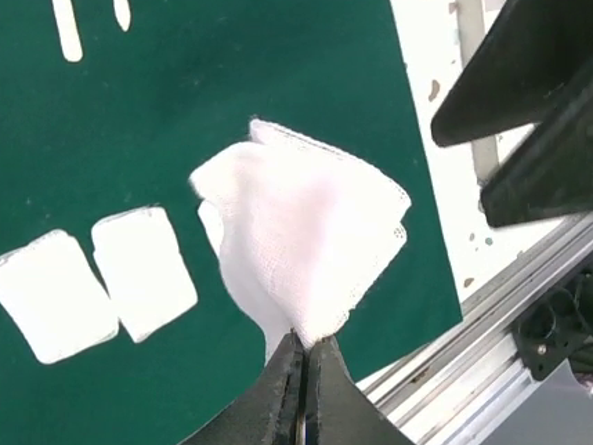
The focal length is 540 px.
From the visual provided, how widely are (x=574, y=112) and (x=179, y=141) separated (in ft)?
0.839

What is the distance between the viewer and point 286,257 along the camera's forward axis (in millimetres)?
135

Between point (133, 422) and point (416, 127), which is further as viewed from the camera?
point (416, 127)

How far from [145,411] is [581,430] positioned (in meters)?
0.449

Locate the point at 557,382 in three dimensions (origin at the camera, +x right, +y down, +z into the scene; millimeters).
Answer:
(263, 161, 513)

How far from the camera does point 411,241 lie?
1.400ft

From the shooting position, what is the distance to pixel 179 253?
347 millimetres

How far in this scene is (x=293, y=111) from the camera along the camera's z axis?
0.380 m

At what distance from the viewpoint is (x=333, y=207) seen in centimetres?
12.7

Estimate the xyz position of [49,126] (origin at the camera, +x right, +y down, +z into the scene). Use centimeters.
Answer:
(-13.8, -5.3, 31.6)

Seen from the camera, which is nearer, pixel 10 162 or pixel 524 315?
pixel 10 162

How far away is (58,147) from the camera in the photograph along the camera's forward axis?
31.8cm

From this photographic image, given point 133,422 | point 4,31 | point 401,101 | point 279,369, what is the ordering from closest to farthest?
1. point 279,369
2. point 4,31
3. point 133,422
4. point 401,101

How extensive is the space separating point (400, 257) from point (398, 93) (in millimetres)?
128

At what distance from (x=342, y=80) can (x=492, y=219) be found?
26.3cm

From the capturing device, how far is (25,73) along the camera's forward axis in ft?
1.018

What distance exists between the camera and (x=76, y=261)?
322 millimetres

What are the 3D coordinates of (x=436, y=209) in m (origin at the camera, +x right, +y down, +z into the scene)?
(0.115, -0.011, 0.437)

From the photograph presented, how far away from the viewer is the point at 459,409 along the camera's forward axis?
0.461 m

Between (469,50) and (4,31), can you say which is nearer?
(4,31)

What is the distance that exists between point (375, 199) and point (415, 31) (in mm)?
338

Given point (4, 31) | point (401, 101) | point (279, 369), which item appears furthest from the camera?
point (401, 101)

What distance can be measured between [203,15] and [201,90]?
47 millimetres
